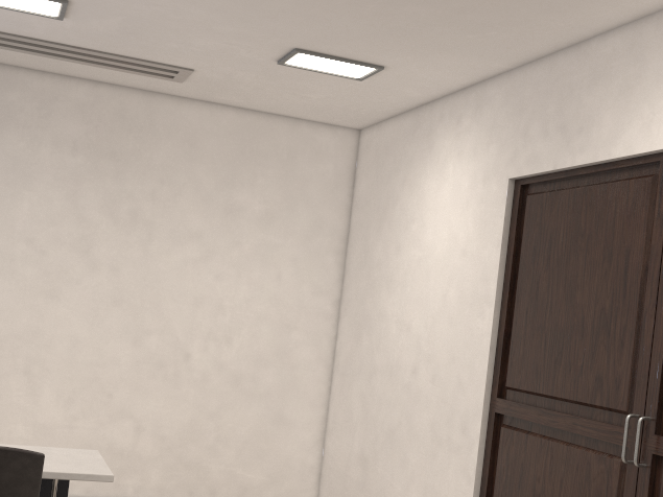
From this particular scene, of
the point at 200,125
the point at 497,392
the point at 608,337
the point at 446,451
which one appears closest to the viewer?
the point at 608,337

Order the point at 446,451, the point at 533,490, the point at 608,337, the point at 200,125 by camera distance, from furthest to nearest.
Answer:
the point at 200,125 > the point at 446,451 > the point at 533,490 > the point at 608,337

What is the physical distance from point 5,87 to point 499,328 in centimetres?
357

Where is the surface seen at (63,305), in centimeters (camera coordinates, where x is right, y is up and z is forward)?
(-180, -38, 613)

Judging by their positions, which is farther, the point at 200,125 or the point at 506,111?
the point at 200,125

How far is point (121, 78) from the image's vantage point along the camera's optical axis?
611cm

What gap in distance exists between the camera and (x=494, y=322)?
4800 millimetres

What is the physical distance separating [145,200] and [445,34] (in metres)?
2.67

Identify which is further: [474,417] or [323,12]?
[474,417]

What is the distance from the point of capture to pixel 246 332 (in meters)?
6.57

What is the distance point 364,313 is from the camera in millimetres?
6371

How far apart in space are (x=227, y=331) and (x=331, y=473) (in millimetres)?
1258

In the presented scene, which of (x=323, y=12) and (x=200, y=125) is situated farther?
(x=200, y=125)

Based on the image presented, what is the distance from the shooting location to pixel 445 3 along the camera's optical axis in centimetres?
410

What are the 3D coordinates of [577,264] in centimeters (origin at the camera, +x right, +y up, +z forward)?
(112, -8, 427)

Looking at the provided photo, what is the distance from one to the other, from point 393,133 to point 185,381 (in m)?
2.23

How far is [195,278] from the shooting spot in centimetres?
645

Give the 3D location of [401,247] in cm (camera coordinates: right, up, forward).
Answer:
(45, 0, 596)

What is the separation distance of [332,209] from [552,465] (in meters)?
3.07

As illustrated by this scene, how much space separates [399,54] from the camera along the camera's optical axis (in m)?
4.92

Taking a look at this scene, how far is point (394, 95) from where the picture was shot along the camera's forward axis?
5.79m

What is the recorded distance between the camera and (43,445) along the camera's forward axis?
19.8 ft

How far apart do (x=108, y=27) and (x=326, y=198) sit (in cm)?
232
